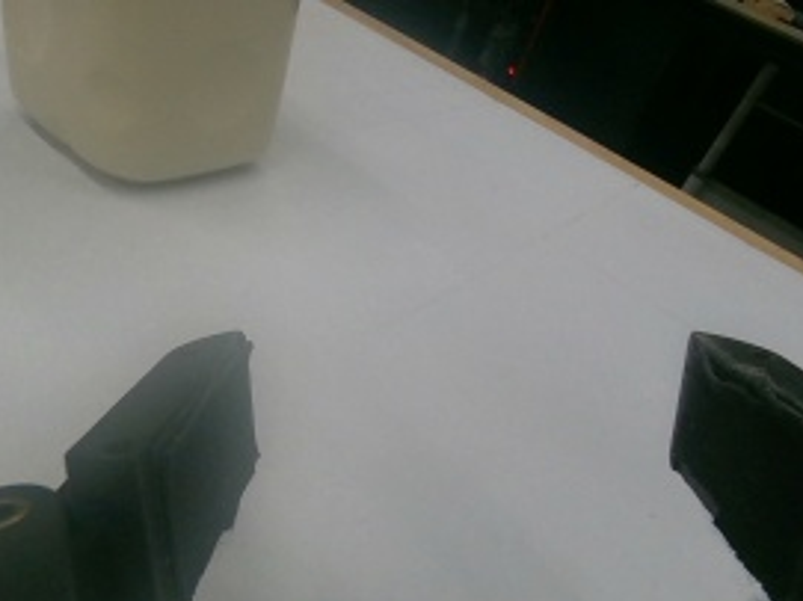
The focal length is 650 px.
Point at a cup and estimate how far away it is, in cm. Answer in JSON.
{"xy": [152, 81], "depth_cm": 20.8}
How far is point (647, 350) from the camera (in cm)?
26.6
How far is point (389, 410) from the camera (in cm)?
19.2
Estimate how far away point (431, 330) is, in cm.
22.8
